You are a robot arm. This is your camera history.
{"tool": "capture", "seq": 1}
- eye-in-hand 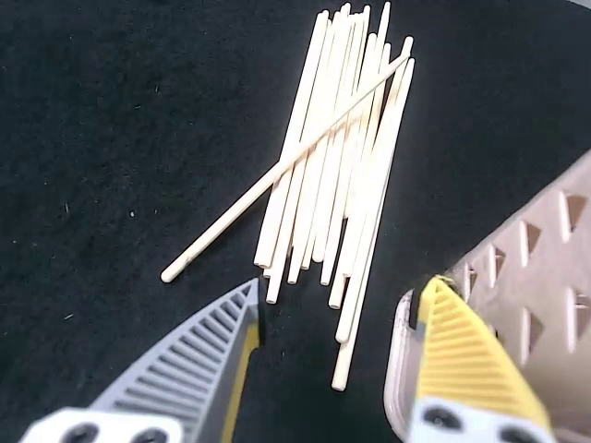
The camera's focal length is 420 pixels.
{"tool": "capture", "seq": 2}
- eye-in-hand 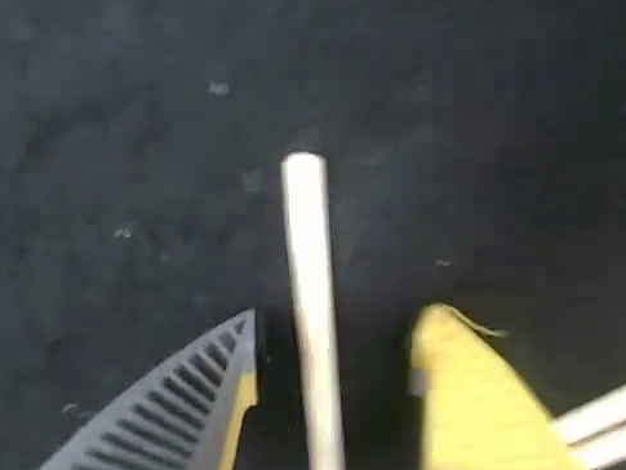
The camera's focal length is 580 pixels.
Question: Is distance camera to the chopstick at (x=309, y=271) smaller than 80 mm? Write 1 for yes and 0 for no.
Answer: 0

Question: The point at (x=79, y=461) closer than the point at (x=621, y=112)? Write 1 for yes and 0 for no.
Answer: 1

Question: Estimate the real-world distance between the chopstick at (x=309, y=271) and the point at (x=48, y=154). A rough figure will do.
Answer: 50 mm.

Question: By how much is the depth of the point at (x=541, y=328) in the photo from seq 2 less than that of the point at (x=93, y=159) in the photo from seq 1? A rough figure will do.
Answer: 100 mm.

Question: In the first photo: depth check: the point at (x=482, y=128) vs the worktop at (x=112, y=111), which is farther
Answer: The point at (x=482, y=128).

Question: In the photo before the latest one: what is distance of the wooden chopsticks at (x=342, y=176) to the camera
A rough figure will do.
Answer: 222 mm.

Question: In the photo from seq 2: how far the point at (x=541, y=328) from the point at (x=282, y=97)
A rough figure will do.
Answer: 67 mm.

